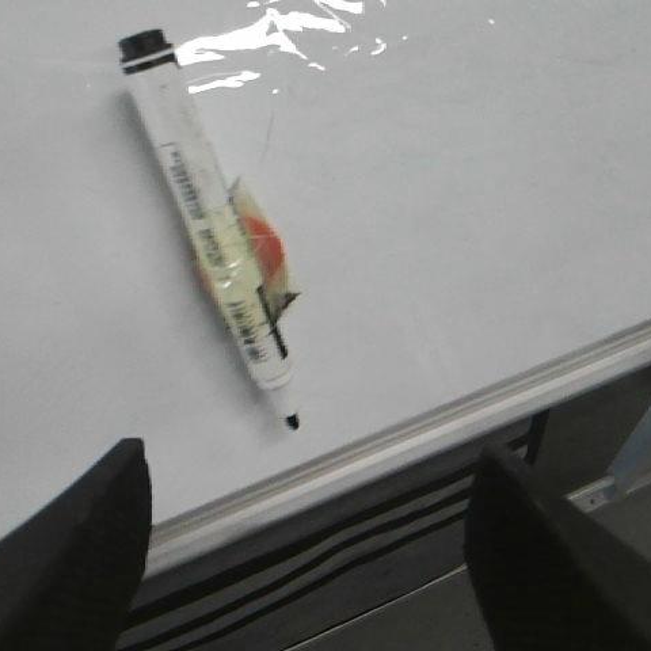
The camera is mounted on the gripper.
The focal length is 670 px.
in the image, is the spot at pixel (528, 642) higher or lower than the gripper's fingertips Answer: In the image, the spot at pixel (528, 642) appears lower than the gripper's fingertips.
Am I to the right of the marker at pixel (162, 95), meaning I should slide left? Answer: Yes.
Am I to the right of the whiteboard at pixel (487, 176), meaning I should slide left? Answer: No.
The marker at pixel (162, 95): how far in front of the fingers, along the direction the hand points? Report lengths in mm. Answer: Roughly 91 mm.
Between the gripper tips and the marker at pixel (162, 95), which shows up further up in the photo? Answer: In the photo, the marker at pixel (162, 95) appears further up.
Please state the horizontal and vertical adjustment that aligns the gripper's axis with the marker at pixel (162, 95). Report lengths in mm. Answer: The in-plane displacement from the gripper axis to the marker at pixel (162, 95) amounts to 38 mm left and 60 mm up.
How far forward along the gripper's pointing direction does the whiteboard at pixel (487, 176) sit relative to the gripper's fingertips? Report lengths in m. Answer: Around 0.146 m forward.
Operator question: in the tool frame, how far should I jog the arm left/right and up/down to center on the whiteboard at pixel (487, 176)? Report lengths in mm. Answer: It's 67 mm right and 28 mm up in the gripper's frame.
